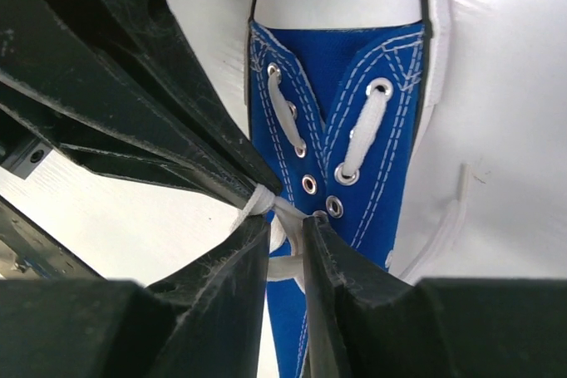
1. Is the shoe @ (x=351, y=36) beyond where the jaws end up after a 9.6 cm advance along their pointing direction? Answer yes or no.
No
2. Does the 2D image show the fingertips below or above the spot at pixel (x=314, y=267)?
Above
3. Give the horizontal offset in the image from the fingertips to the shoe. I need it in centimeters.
2.4 cm to the right
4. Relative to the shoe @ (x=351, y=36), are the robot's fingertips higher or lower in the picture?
Lower
